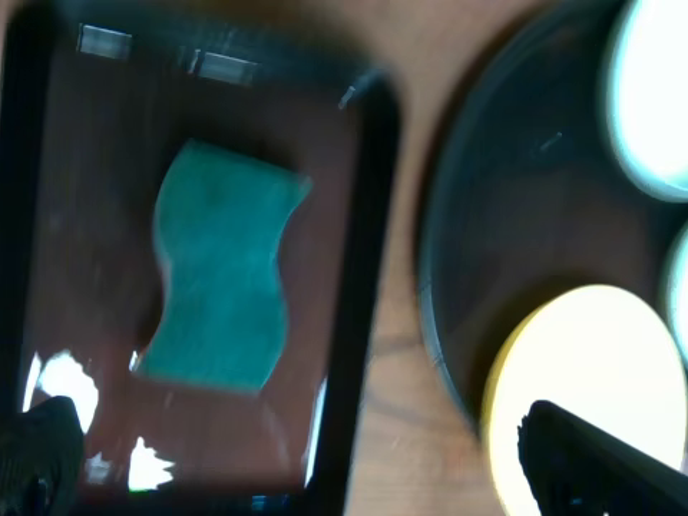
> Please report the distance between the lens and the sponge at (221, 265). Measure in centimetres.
23.2 cm
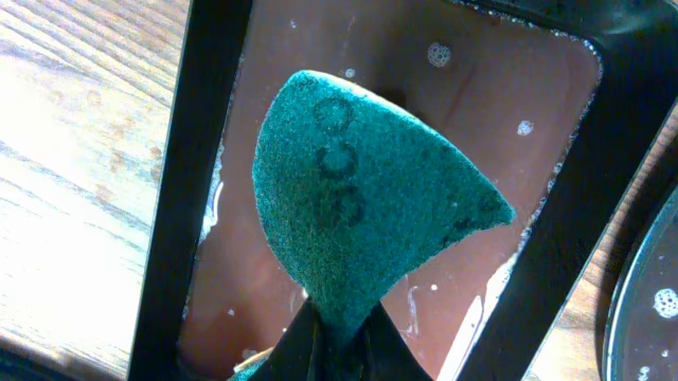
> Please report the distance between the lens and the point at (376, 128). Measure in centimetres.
7.5 cm
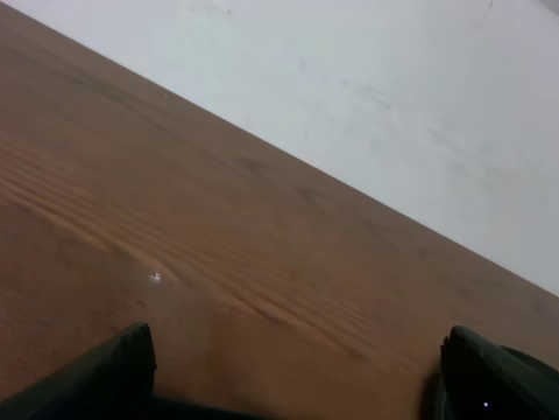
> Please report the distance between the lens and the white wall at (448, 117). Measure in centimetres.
55.2 cm
